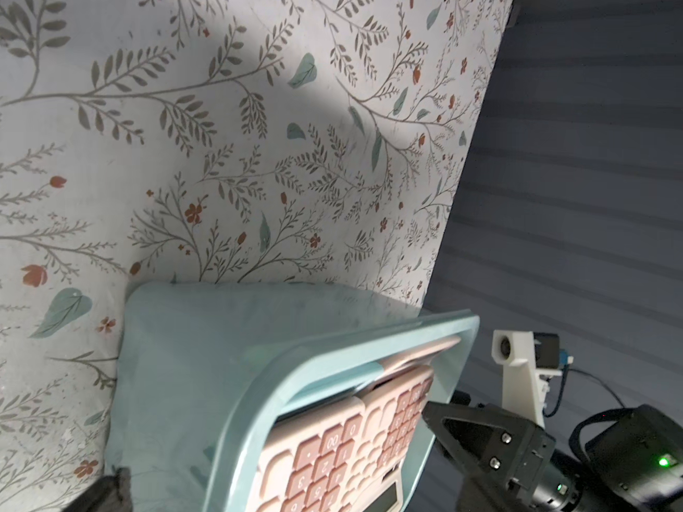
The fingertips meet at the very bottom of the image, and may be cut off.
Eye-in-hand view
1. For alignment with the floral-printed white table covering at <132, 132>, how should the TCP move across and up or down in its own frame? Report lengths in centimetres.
You'd move 8.5 cm left and 7.5 cm up.
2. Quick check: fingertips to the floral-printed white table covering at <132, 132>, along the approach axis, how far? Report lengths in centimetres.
Something like 14.4 cm.
